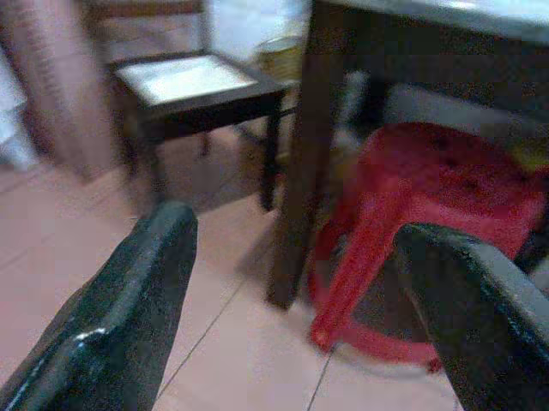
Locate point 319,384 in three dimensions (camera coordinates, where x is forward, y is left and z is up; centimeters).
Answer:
(74.7, -8.8, -39.3)

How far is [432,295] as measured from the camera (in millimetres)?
85

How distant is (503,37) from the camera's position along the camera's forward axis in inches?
13.57

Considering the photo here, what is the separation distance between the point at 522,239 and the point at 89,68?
1.090 m

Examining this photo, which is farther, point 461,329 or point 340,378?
point 340,378

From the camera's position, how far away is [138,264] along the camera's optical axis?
0.224ft

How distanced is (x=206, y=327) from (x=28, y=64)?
82.4 cm

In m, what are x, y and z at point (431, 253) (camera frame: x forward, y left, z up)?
(0.087, -0.038, -0.013)

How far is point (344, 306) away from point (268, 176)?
0.482 m

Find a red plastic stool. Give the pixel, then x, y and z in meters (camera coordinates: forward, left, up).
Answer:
[446, 181], at (0.547, -0.263, 0.033)

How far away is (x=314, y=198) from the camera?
2.010 ft

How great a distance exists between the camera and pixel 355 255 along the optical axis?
627 millimetres

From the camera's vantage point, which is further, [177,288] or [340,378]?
[340,378]

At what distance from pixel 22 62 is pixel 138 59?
311 mm

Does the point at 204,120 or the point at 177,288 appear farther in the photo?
the point at 204,120

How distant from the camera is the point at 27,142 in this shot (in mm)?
1125

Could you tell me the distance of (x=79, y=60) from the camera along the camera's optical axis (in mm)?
934

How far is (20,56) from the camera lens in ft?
2.992
